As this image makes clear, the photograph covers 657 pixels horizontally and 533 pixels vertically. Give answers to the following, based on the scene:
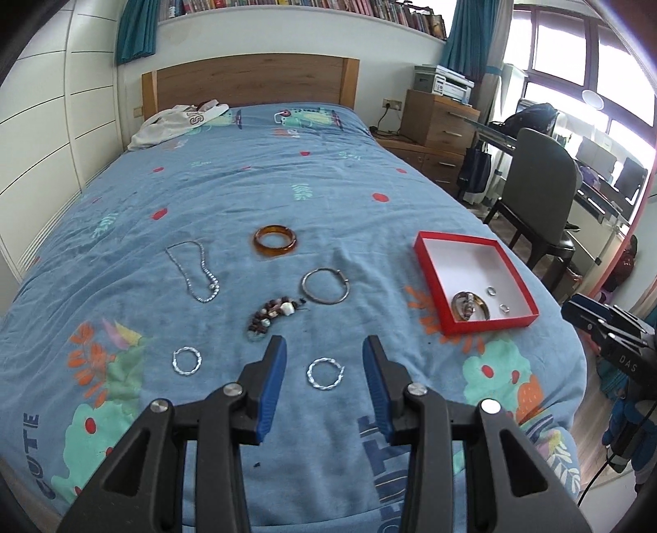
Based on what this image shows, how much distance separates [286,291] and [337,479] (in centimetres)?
25.8

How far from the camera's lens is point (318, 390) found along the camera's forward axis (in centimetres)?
26.6

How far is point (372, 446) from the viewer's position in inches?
8.90

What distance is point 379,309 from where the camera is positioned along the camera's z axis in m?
0.345

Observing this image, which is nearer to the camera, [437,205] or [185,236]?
[185,236]

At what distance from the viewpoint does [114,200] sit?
0.534 meters

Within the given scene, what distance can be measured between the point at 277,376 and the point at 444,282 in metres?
0.389

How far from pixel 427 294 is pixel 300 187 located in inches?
16.40

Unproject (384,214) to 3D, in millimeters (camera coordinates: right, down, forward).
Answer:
(135, -142, 556)

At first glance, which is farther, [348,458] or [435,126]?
[435,126]

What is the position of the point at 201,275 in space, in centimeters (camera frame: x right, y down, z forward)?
(-19.6, -0.1, 36.4)

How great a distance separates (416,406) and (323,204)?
53.1 centimetres

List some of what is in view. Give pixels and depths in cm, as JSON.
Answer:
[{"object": "bed", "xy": [328, 197], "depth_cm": 59.3}]

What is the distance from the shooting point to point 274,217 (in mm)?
493

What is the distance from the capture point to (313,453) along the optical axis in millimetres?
213

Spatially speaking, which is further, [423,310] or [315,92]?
[315,92]

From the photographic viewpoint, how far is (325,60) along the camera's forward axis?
4.188 feet

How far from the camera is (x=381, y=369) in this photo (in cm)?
9.0
